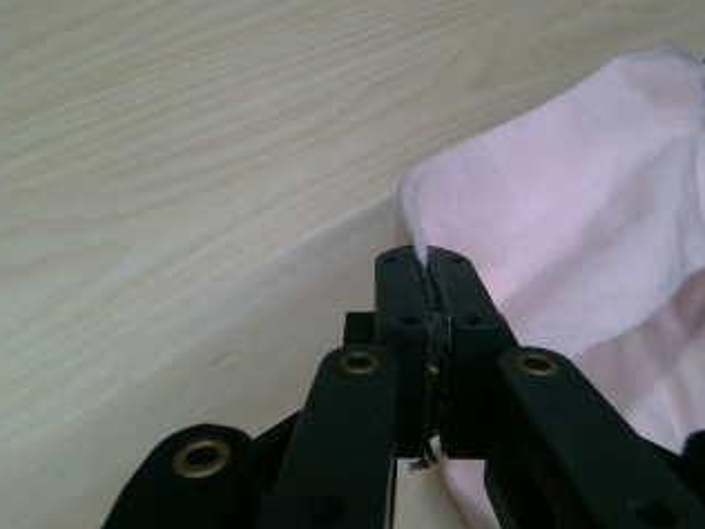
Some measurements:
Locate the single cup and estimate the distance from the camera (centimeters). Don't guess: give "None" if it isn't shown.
None
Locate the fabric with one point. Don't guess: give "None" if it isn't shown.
496,217
